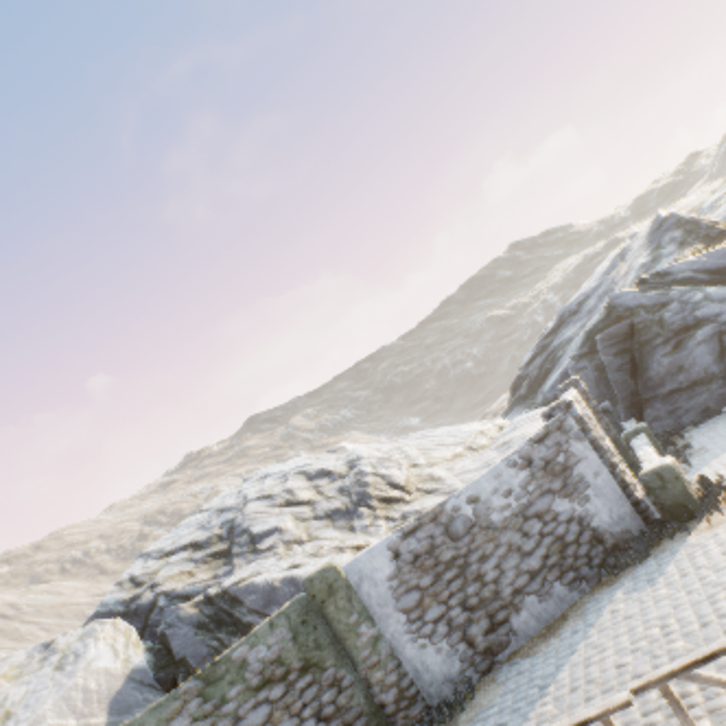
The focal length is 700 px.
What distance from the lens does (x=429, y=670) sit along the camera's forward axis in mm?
11853

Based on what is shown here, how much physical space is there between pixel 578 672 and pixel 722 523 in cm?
411

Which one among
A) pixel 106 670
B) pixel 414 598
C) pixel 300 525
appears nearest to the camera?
pixel 414 598

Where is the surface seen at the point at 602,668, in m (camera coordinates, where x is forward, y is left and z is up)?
(9.56, -3.40, -4.36)

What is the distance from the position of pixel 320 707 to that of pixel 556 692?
157 inches

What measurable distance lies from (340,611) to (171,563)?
427 inches

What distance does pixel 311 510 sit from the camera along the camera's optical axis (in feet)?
68.2

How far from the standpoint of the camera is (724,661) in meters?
7.84

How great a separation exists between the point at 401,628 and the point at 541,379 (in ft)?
73.5

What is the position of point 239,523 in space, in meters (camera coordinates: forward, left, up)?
(21.03, 3.73, -4.99)

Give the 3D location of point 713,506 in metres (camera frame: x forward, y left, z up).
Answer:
(12.44, -6.40, -2.66)

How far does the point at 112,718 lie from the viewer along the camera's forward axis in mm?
13307

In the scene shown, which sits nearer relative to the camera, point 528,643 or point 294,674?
point 294,674

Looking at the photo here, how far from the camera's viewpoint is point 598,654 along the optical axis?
1004 centimetres

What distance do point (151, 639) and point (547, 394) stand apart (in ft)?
55.5

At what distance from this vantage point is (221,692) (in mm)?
11123

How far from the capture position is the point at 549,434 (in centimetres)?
1366

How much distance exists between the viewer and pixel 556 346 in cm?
3148

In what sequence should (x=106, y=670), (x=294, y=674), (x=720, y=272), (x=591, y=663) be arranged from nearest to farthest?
1. (x=591, y=663)
2. (x=294, y=674)
3. (x=106, y=670)
4. (x=720, y=272)

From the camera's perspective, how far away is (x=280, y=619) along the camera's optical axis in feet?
38.1

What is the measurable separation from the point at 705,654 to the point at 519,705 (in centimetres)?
511

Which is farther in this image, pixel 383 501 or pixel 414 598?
pixel 383 501

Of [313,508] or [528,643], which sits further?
[313,508]
